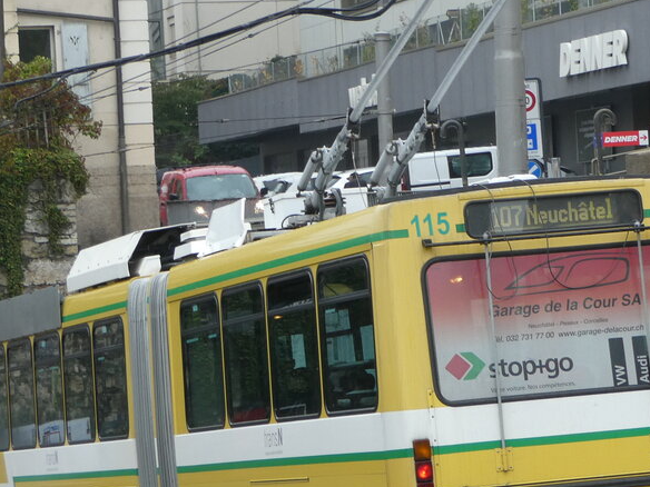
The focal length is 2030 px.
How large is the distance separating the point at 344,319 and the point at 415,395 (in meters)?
0.90

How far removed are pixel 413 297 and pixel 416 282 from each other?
0.31 ft

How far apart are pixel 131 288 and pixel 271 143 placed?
60.2 m

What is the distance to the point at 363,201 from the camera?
52.1 feet

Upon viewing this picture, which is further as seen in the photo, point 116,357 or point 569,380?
point 116,357

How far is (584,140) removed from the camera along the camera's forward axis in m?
55.7

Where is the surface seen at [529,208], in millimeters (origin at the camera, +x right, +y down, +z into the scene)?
(1260, -216, 12492)

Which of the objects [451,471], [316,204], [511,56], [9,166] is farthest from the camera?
[9,166]

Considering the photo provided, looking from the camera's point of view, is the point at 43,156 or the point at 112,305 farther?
the point at 43,156

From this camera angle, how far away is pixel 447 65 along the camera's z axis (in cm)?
5757

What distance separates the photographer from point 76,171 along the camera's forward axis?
31.3 meters

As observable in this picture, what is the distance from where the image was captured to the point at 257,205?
16.3 m

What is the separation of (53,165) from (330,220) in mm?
18390

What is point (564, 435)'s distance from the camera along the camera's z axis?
1232 cm

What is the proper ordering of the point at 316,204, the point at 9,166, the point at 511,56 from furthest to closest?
the point at 9,166
the point at 511,56
the point at 316,204

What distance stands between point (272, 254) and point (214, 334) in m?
1.29

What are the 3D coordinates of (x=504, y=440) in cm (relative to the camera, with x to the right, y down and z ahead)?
(108, 119, 1220)

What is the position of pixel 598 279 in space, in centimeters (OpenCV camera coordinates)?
(169, 22, 1254)

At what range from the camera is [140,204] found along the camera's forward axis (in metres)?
41.9

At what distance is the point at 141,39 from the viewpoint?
42.3m

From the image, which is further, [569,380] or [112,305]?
[112,305]

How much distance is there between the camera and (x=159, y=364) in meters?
16.0

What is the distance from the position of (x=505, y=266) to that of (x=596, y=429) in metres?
1.14
